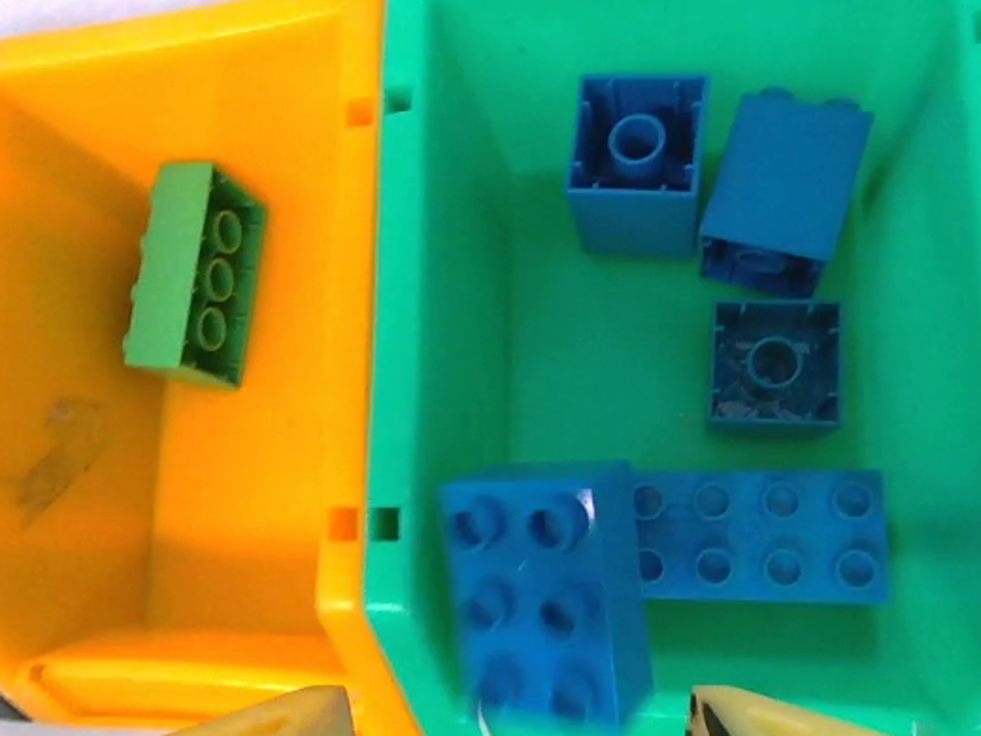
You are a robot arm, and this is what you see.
Let's figure out how wide the green lego at pixel (195, 291) is. Roughly is fine. Answer: 4 centimetres
What's the depth to the green lego at pixel (195, 291)? Roughly is fine. Answer: 23 centimetres
What's the minimum gripper opening that fits around the blue lego at pixel (772, 221)? Roughly is fine. Answer: 3 centimetres
